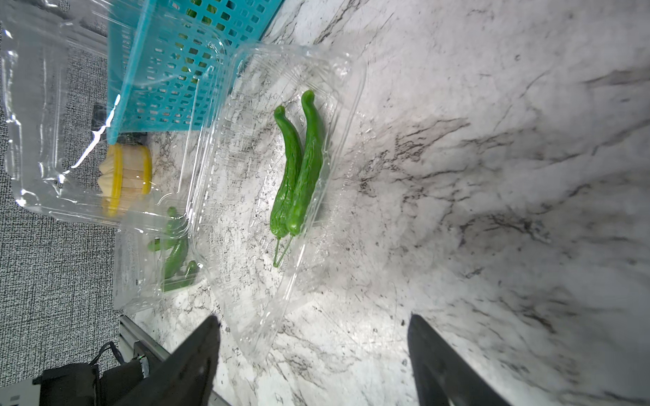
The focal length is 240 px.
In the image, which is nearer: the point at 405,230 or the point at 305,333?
the point at 405,230

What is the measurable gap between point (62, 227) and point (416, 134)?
0.853 meters

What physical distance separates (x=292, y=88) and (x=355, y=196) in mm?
119

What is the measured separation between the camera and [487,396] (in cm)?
6.4

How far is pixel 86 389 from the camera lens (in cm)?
36.2

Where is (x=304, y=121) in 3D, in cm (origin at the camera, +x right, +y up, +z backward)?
(-1.8, 6.7, -20.4)

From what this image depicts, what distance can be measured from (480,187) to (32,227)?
34.91 inches

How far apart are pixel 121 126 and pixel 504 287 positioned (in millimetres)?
349

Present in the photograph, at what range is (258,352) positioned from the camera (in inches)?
9.06

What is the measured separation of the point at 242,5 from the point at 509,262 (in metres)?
0.272

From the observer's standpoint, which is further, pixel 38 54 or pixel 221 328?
pixel 38 54

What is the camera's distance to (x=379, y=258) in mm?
154

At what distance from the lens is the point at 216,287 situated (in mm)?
292

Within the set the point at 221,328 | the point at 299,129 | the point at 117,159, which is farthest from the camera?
the point at 117,159

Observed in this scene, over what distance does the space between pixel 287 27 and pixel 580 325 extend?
277 mm

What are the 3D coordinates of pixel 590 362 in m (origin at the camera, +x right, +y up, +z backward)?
(0.100, -0.056, -0.098)

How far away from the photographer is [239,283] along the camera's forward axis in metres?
0.259

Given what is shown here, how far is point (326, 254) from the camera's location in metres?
0.181

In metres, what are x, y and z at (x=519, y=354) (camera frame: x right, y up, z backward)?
(0.084, -0.061, -0.110)

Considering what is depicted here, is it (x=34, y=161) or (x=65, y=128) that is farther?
(x=65, y=128)

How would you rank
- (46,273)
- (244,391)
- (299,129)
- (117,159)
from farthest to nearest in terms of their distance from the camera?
(46,273)
(117,159)
(244,391)
(299,129)

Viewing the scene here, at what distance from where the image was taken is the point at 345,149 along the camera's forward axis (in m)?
0.174

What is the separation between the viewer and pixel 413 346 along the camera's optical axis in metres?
0.097
